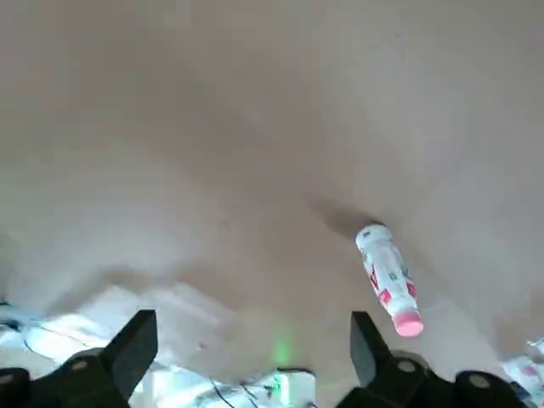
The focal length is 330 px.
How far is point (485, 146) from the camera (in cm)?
52.5
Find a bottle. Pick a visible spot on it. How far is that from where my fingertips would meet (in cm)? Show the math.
Where the fingertips would meet: pixel (256, 315), depth ~ 15.6 cm
Bottle: pixel (388, 280), depth ~ 54.0 cm
Ahead = object depth - fingertip depth = 54.0 - 15.6 = 38.4 cm
Right of the fingertips ~ 19.6 cm
Down from the fingertips ~ 6.6 cm
Total distance = sqrt(ahead**2 + right**2 + down**2) = sqrt(38.4**2 + 19.6**2 + 6.6**2) = 43.6 cm
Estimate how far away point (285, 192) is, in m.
0.56
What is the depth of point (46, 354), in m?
0.88
